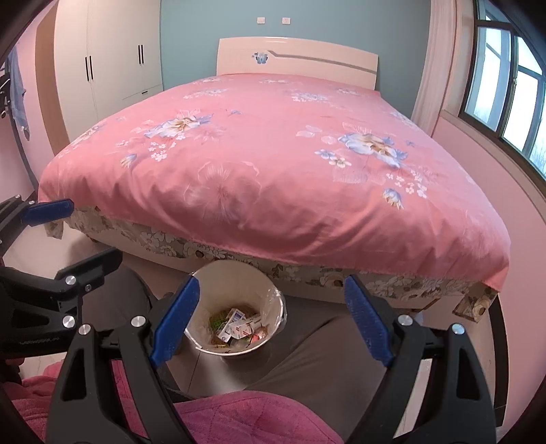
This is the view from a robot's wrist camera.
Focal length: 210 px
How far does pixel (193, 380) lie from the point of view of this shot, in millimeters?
That's 519mm.

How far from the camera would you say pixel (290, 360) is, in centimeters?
About 27.6cm.

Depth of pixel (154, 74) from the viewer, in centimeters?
Its depth is about 190.3cm.

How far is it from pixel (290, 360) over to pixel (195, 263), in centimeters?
approx 39.7cm

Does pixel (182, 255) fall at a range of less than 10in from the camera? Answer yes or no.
no

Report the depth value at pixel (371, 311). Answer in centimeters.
The camera is 8.1cm from pixel (371, 311).

